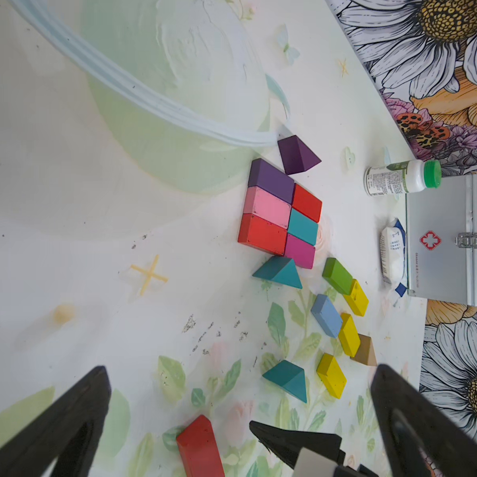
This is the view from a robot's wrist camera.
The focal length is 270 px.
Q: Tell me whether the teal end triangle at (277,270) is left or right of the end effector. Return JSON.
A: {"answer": "right"}
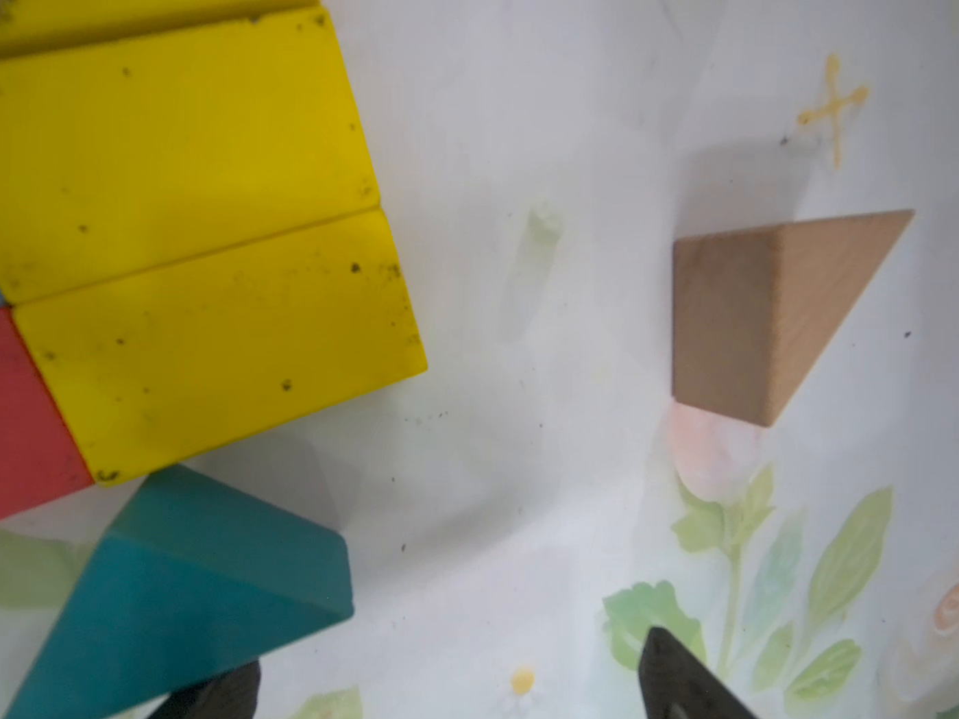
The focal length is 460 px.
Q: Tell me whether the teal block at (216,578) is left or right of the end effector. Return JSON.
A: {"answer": "left"}
